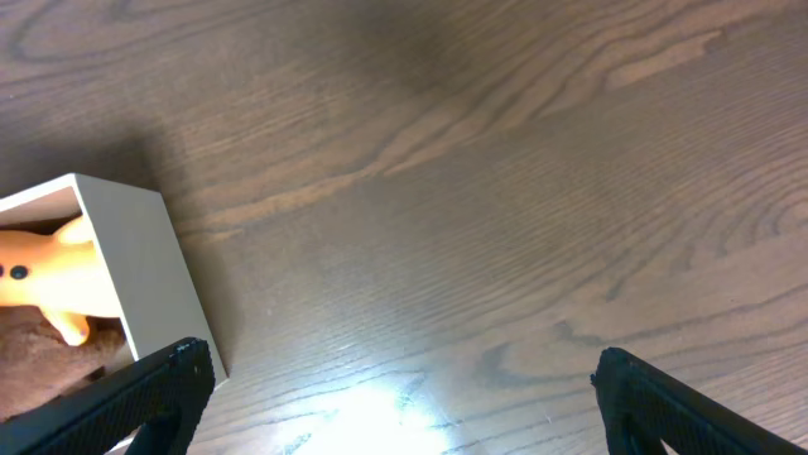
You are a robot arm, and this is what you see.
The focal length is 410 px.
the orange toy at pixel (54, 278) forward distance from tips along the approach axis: 19 cm
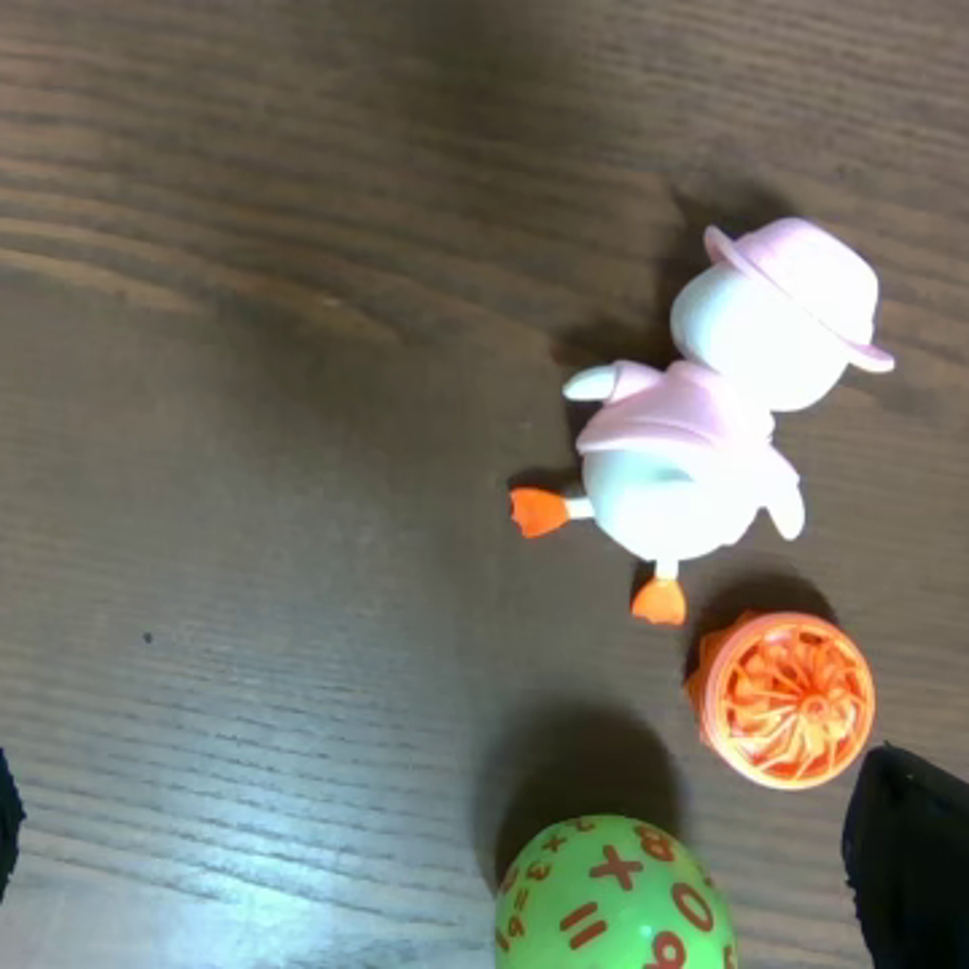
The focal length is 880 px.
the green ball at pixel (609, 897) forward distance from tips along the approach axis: 8 cm
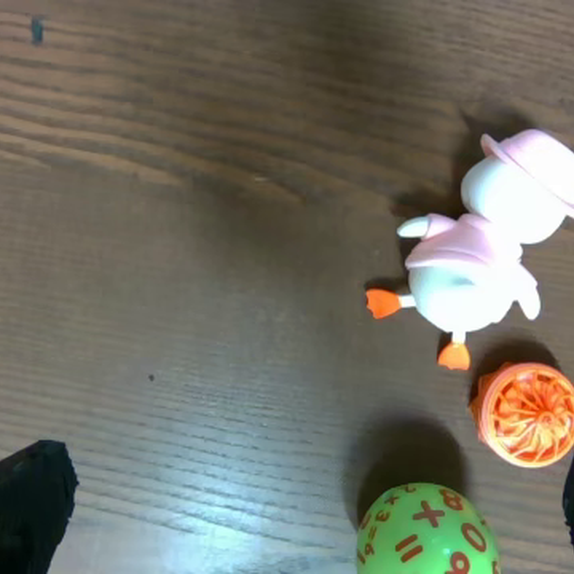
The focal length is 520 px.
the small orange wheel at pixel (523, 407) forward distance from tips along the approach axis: 13 cm
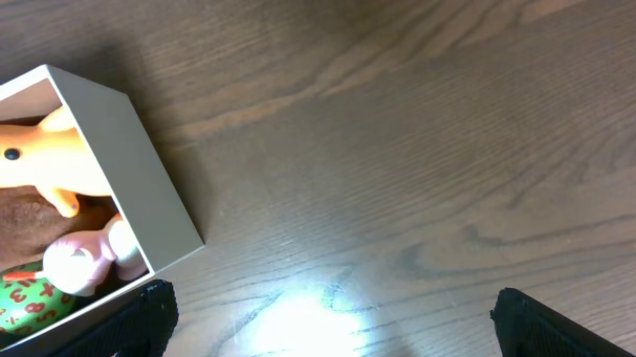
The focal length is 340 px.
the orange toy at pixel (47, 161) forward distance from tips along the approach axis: 20 cm
